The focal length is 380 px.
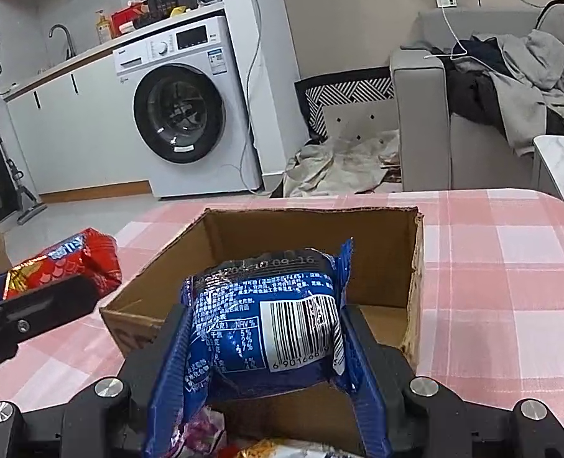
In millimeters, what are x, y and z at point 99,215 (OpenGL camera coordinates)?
(-1216, 89, -2351)

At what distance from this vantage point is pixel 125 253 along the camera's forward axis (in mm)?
658

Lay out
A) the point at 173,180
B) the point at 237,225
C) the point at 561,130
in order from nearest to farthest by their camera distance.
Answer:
the point at 237,225
the point at 561,130
the point at 173,180

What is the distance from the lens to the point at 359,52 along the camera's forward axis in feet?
6.913

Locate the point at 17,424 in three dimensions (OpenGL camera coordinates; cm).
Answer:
(-5.7, -4.4, -6.1)

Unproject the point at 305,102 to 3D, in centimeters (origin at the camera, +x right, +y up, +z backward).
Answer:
(15.1, 79.8, -232.8)

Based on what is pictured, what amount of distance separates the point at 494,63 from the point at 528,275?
1.504 m

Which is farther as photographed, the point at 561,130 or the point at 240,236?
the point at 561,130

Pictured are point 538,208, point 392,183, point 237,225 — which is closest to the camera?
point 237,225

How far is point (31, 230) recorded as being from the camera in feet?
7.920

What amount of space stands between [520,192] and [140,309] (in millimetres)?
588

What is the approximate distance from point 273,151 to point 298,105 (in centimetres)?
42.1

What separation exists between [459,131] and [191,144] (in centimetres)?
137.1

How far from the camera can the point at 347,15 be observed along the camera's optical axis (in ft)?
6.593

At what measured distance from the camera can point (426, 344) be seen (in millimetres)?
341

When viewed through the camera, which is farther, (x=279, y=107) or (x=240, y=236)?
(x=279, y=107)

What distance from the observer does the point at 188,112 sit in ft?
6.670

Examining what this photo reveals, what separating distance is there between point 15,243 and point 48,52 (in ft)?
5.697

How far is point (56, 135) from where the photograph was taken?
95.40 inches

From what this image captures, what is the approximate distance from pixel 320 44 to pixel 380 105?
0.532 meters

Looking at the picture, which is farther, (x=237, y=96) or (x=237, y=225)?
(x=237, y=96)

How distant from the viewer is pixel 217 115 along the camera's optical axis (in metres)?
1.917

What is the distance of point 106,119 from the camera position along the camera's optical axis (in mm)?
2211
